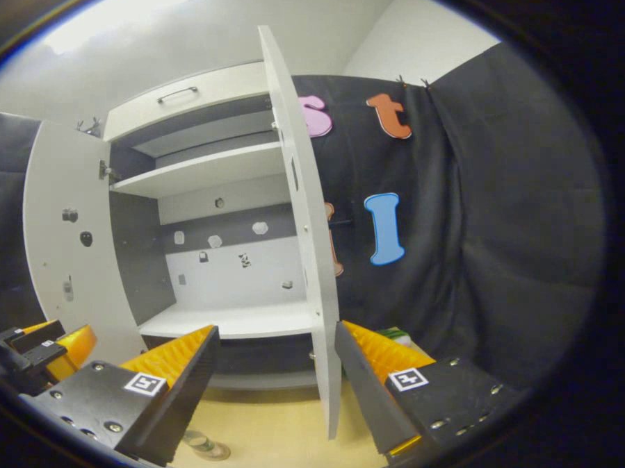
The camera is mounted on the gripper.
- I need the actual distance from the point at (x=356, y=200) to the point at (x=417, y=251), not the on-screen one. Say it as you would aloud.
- Thirty-four centimetres
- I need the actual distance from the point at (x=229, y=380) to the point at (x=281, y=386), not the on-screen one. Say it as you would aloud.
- Fifteen centimetres
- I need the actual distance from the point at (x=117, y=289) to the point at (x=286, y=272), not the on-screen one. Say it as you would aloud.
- Fifty centimetres
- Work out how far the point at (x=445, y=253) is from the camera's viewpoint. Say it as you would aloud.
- Eighty-one centimetres
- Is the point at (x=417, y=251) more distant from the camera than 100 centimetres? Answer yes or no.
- No
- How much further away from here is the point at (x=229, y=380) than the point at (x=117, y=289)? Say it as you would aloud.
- Nine centimetres
